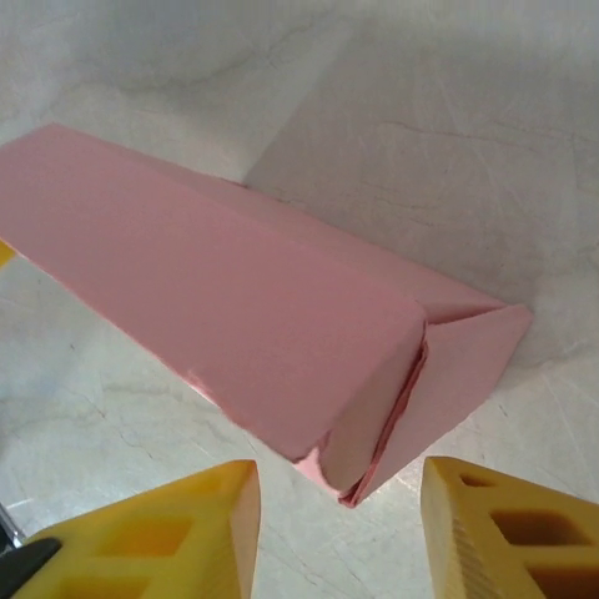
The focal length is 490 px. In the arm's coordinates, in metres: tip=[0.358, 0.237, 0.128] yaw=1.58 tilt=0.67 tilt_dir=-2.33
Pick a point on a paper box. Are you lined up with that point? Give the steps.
Paper box: pixel (343, 352)
Where the gripper would land if lowered straight down: (475, 391)
Offset right in the image ≈ -0.001 m
Offset up in the image ≈ 0.025 m
Image right, in the arm's axes = (cos(yaw), sin(yaw)) = (cos(1.58), sin(1.58)) = (-0.009, 1.000)
Image up, in the arm's axes = (-sin(yaw), cos(yaw)) = (-1.000, -0.009)
Move = offset right × image right + offset up × image up = -0.001 × (-0.009, 1.000) + 0.025 × (-1.000, -0.009) = (-0.025, -0.001) m
Goal = tip + move = (0.358, 0.237) + (-0.025, -0.001) = (0.333, 0.236) m
Length of the move = √((-0.025)² + (-0.001)²) = 0.025 m
Lined up (within 0.02 m)? 0.025 ≥ 0.02, so no
